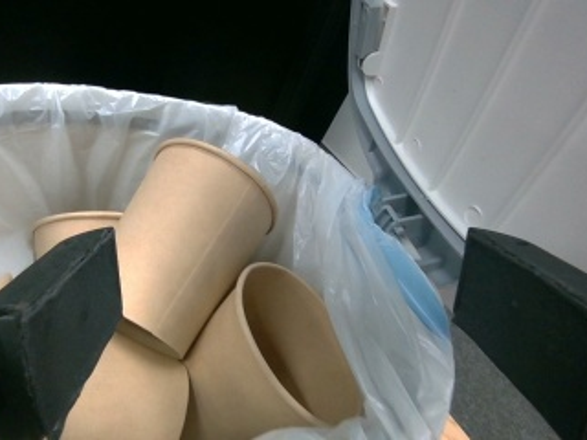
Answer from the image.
### So is the cups seen at (197, 228) further from the camera than 10 cm, would you say? Return a boolean.
True

### So is the spot at (518, 109) further from the camera than 30 cm, would you say? Return a boolean.
False

### So is the liner seen at (325, 193) further from the camera than 10 cm, would you say? Return a boolean.
True

### So is the raised lid seen at (527, 110) further from the camera than 7 cm, would you say? Return a boolean.
True

### So is the spot at (483, 101) further from the camera than 8.1 cm, would you say? Return a boolean.
True

### So is the spot at (444, 134) further from the camera than 40 cm, would you say? Return a boolean.
False

### the spot at (199, 110) further than 50 cm from cam
Return a boolean.
False

### Does the camera see the spot at (488, 83) from a shorter distance than the spot at (338, 363)? Return a boolean.
True

